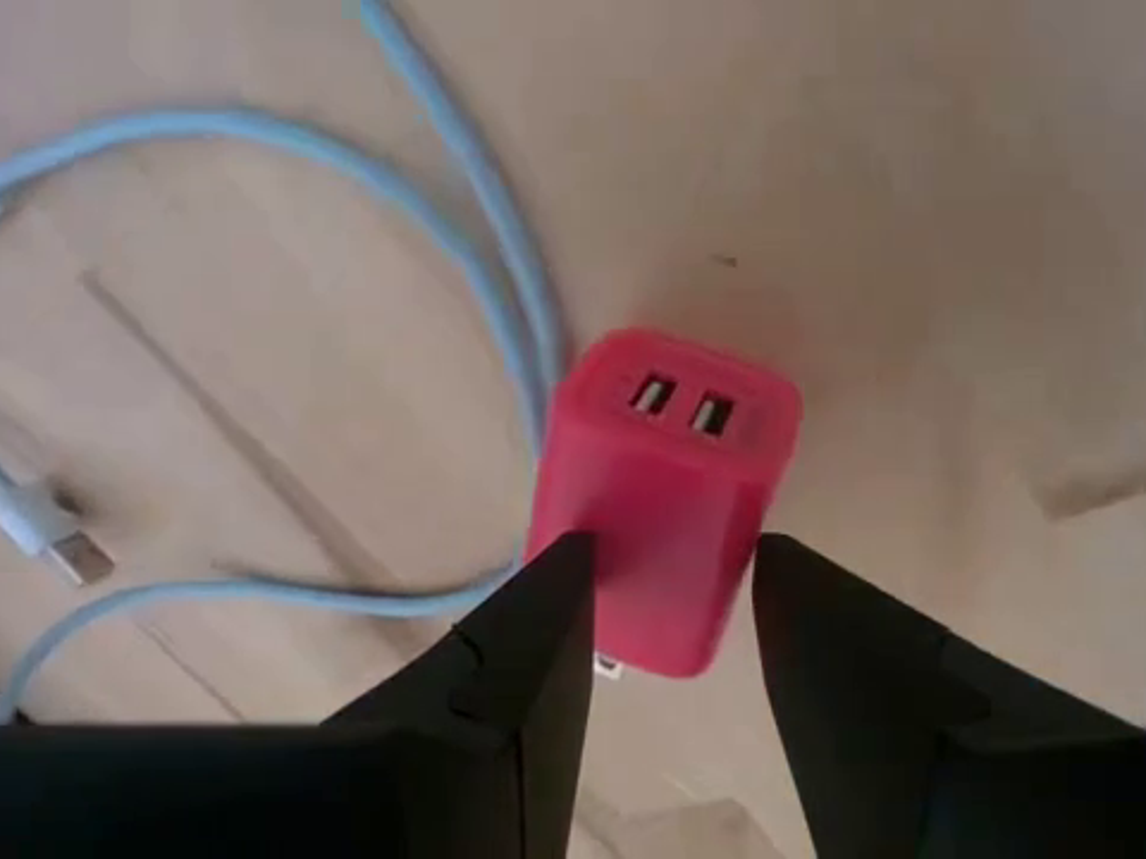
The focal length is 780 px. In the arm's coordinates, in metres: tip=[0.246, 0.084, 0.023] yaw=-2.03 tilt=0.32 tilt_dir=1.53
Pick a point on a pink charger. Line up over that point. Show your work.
Pink charger: pixel (664, 497)
Going straight down, the gripper lands at: (686, 571)
Error right in the image ≈ -0.002 m
Error up in the image ≈ 0.013 m
Image right, in the arm's axes = (cos(yaw), sin(yaw)) = (cos(-2.03), sin(-2.03)) = (-0.443, -0.896)
Image up, in the arm's axes = (-sin(yaw), cos(yaw)) = (0.896, -0.443)
Move = error right * image right + error up * image up = -0.002 * (-0.443, -0.896) + 0.013 * (0.896, -0.443) = (0.013, -0.004) m
Goal = tip + move = (0.246, 0.084) + (0.013, -0.004) = (0.259, 0.080) m
Distance to move = sqrt(0.013^2 + (-0.004)^2) = 0.014 m
Lined up to begin with (within 0.02 m)? 0.014 < 0.02, so yes
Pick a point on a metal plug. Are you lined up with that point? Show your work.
Metal plug: pixel (46, 526)
Going straight down, the gripper lands at: (686, 571)
Error right in the image ≈ -0.167 m
Error up in the image ≈ -0.039 m (measured parallel to the ground, though from here the point appears above the landing spot)
Image right, in the arm's axes = (cos(yaw), sin(yaw)) = (cos(-2.03), sin(-2.03)) = (-0.443, -0.896)
Image up, in the arm's axes = (-sin(yaw), cos(yaw)) = (0.896, -0.443)
Move = error right * image right + error up * image up = -0.167 * (-0.443, -0.896) + (-0.039) * (0.896, -0.443) = (0.039, 0.167) m
Goal = tip + move = (0.246, 0.084) + (0.039, 0.167) = (0.285, 0.251) m
Distance to move = sqrt(0.039^2 + 0.167^2) = 0.171 m
Lined up (within 0.02 m)? 0.171 >= 0.02, so no
